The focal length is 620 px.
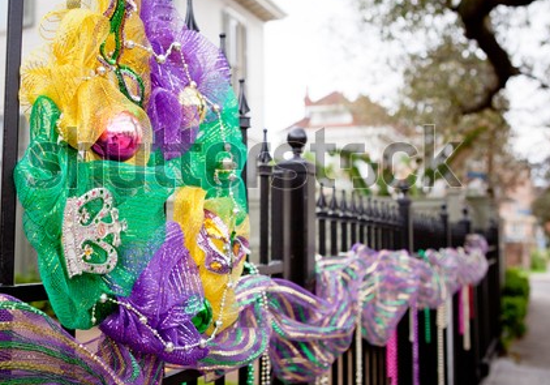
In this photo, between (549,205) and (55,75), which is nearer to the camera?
(55,75)

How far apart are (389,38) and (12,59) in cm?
823

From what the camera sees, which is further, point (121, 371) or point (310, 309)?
point (310, 309)

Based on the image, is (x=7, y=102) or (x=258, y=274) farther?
(x=258, y=274)

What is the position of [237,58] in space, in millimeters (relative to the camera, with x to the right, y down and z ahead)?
(-435, -1567, 7136)

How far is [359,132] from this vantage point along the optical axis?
12.9 m

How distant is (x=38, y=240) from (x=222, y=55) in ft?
2.12

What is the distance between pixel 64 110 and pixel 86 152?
0.26 ft

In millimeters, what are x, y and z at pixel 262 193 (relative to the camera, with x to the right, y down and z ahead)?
(-42, 4, 2074)

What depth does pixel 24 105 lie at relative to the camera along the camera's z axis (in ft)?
3.53

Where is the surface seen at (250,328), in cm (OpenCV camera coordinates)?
(-6, 34, 156)

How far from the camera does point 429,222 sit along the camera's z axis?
4.45m

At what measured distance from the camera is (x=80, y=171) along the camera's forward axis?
3.31ft

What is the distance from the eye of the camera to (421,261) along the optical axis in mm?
3259

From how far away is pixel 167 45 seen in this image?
129cm

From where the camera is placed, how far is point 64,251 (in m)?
1.00

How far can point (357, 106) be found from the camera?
39.5 feet

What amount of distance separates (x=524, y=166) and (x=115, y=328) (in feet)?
57.6

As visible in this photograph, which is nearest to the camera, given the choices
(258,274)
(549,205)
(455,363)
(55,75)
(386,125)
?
(55,75)

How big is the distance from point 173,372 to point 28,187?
65 centimetres

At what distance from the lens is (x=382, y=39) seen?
889 centimetres

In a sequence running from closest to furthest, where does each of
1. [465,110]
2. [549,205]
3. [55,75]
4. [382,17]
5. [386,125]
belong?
[55,75], [382,17], [465,110], [386,125], [549,205]

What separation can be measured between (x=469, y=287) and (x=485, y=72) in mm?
5607
